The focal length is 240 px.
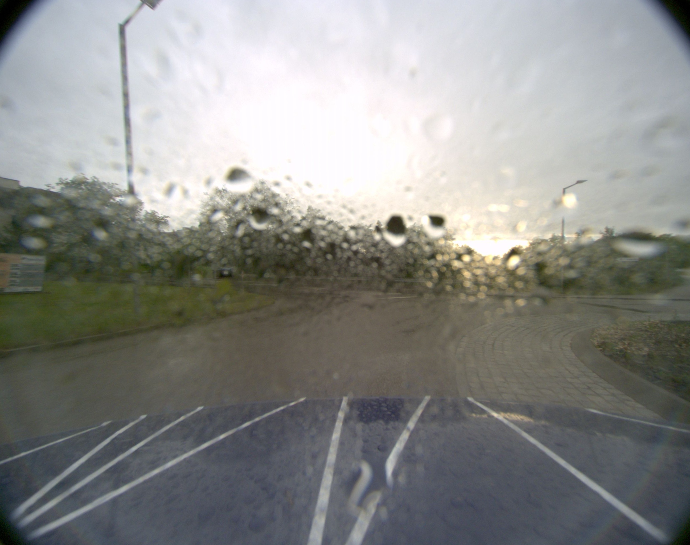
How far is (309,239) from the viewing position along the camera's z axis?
107 ft

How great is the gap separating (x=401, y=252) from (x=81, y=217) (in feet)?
148

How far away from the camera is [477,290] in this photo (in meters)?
20.4

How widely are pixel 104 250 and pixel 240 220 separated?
23.4m

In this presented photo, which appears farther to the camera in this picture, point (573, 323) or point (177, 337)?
point (573, 323)

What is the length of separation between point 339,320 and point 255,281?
2507 centimetres

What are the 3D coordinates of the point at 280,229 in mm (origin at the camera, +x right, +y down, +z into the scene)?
(-9648, -6651, 35359)

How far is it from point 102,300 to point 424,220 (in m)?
29.4

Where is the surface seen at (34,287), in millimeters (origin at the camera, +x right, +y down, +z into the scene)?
(-15070, 604, 11717)

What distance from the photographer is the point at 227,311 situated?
938 cm

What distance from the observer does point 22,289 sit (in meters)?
11.3

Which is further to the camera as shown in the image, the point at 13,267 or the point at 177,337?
the point at 13,267

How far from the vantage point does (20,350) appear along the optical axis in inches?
183

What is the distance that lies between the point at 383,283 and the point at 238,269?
23104 millimetres

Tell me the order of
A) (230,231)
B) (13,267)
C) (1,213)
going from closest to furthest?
(13,267) → (230,231) → (1,213)

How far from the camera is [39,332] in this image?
5.03 metres

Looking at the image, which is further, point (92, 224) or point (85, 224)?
point (92, 224)

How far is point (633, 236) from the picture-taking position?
30.6 meters

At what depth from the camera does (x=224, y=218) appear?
32.5 meters

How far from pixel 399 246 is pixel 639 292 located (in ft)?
72.3

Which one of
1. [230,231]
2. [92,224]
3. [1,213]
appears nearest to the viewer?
[230,231]

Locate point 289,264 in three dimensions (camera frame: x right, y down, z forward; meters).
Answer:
(-8.56, -1.68, 36.66)

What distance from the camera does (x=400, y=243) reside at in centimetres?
2629
